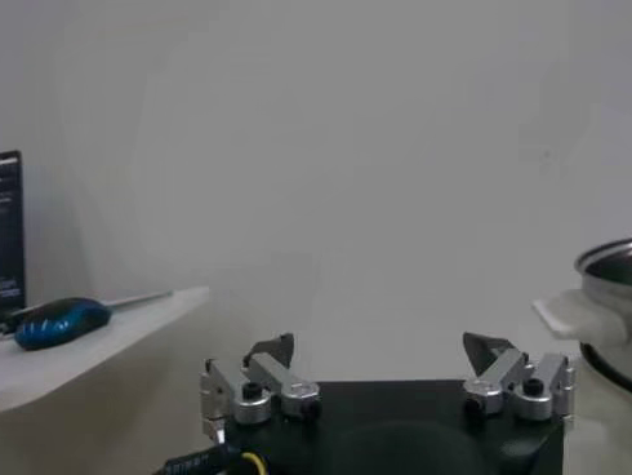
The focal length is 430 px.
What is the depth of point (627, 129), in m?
0.586
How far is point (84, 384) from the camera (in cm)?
77.3
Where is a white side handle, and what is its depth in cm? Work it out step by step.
Pixel: (578, 319)
Edges: (533, 307), (624, 325)
Apparent size = sqrt((624 - 533)**2 + (325 - 307)**2) = 93 px
True size ~ 7.1 cm
Depth = focal length * true size / apparent size = 430 * 7.1 / 93 = 32.8 cm
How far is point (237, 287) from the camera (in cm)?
70.8
